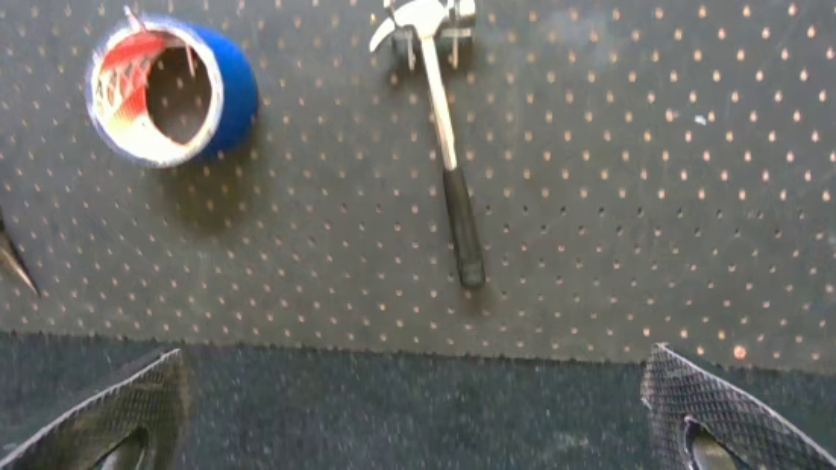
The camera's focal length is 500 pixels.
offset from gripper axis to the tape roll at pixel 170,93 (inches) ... left 7.0, down 1.0
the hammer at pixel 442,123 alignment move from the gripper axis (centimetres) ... right 1.2, down 3.5
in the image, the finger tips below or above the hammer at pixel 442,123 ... below
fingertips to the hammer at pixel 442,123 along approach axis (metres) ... 0.237
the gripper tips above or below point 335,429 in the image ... above
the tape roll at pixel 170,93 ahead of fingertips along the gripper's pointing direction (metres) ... 0.268
